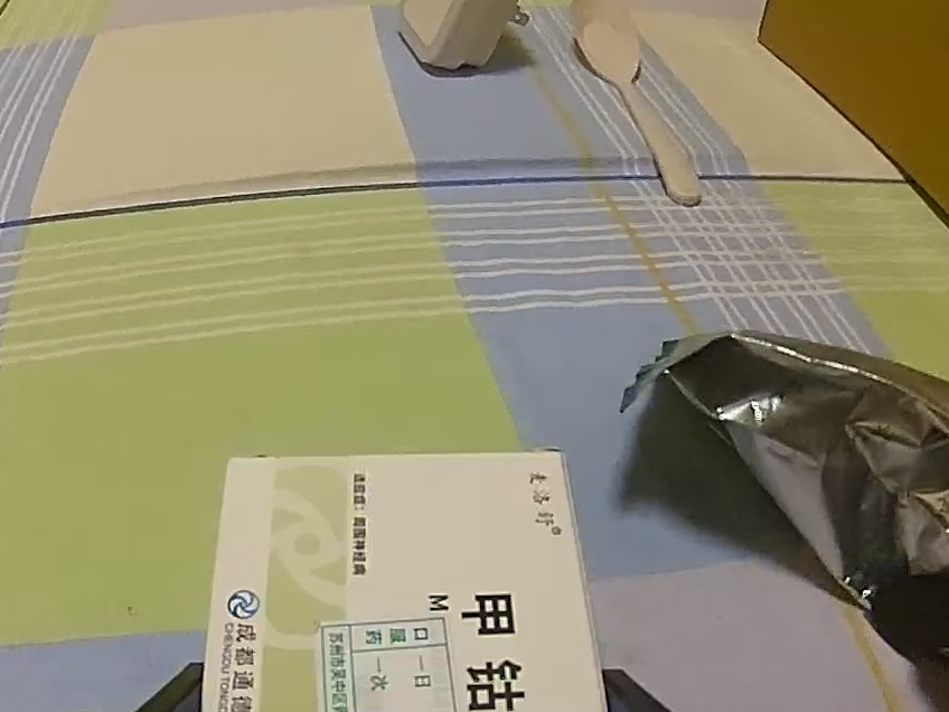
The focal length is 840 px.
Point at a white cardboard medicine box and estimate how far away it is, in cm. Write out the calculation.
Pixel: (414, 664)
Endpoints: (206, 675), (603, 695)
Apparent size = √((603 - 206)² + (695 - 675)²) = 398 px
Real size ≈ 6.8 cm
Distance = focal length · real size / apparent size = 840 · 6.8 / 398 = 14.4 cm
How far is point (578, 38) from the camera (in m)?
0.384
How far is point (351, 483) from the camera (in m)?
0.165
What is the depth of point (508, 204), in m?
0.291
